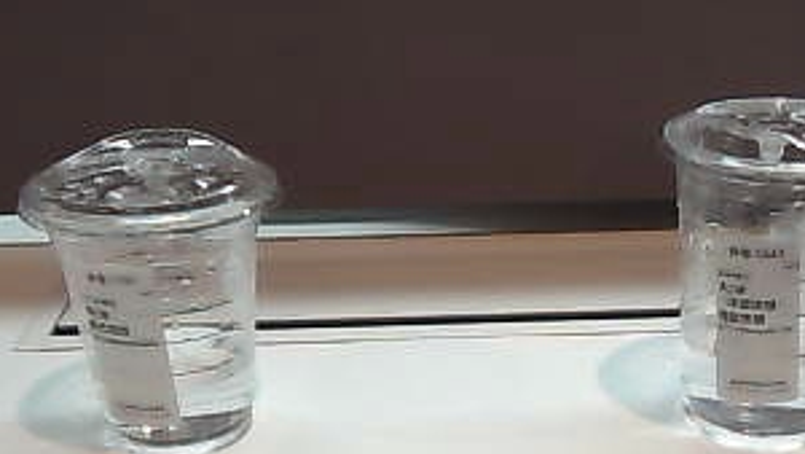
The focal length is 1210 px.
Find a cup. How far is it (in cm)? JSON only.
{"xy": [784, 178], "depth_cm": 44.1}
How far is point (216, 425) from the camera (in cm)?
50.0
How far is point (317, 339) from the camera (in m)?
0.610
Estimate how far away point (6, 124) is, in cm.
69.0
